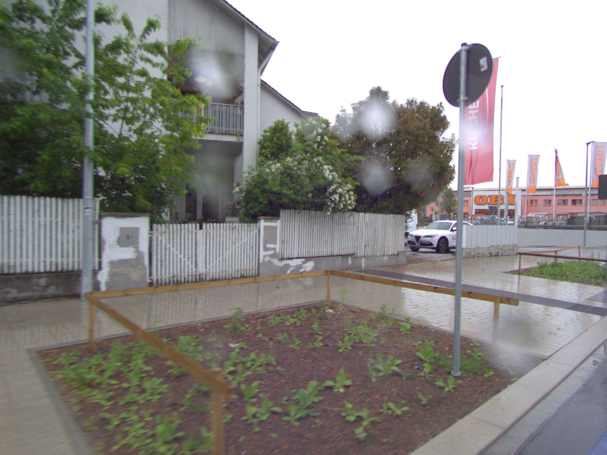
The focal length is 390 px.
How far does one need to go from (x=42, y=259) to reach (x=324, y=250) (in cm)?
642

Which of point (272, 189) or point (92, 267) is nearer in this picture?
point (92, 267)

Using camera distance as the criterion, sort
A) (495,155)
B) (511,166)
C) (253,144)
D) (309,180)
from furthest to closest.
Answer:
(511,166) > (495,155) > (253,144) > (309,180)

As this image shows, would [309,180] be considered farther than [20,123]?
Yes

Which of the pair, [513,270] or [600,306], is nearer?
[600,306]

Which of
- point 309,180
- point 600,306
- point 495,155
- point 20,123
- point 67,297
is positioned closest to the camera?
point 20,123

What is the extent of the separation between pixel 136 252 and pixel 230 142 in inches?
249

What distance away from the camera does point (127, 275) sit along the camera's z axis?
7.25 meters

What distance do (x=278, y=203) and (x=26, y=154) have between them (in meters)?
5.11

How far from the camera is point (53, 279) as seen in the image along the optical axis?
655cm

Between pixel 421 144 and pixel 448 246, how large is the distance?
9604 millimetres

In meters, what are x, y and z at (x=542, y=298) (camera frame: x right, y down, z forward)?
(4.84, 1.37, 7.91)

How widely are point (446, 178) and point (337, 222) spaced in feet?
11.5

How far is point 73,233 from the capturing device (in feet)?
22.2

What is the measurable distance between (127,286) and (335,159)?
7.23 metres

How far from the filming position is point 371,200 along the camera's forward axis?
1390 cm

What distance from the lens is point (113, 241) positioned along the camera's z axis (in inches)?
279

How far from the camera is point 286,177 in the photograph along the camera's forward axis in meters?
9.28

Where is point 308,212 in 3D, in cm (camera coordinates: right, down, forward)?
(13, -39, 1026)

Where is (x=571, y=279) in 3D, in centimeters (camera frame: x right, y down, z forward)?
(752, 140, 1094)

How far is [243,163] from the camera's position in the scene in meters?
12.5

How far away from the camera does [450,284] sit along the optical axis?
30.0 ft

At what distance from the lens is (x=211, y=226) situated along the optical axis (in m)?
8.39
